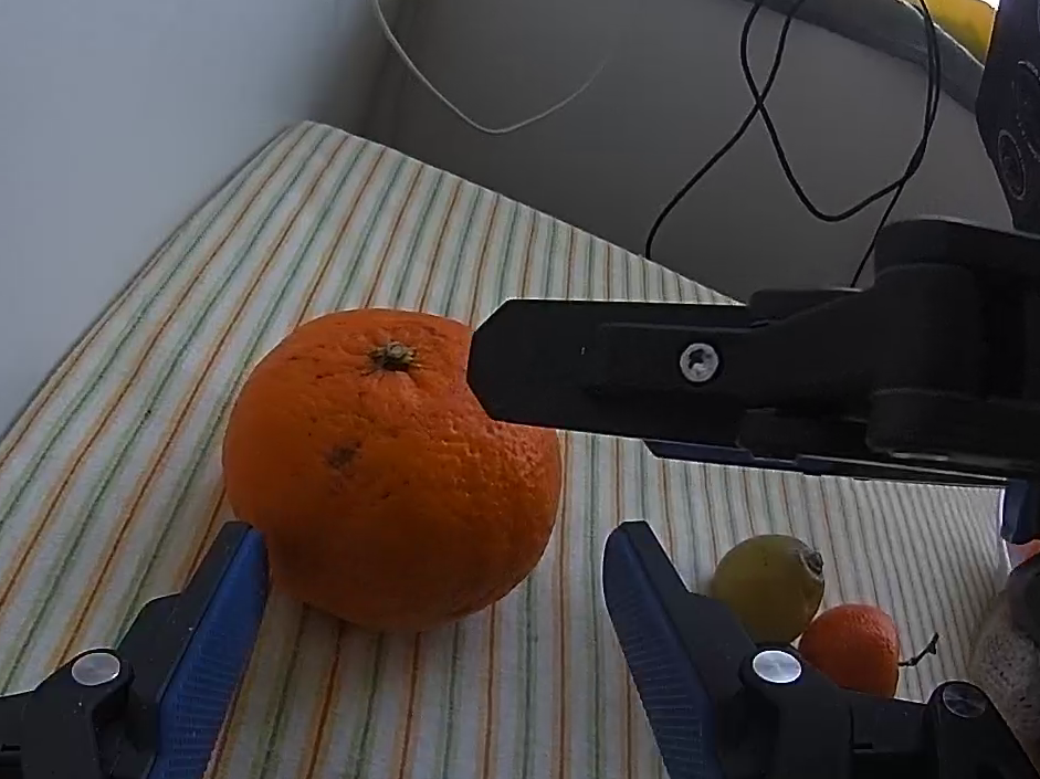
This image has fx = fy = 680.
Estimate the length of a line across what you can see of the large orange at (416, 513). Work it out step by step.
Actual size: about 7.0 cm
Endpoints: (280, 343), (491, 605)
Size in pixels = sqrt((491 - 280)^2 + (605 - 343)^2) = 336 px
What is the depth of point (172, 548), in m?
0.14
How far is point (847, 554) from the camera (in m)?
0.21
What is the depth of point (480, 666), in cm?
14.7
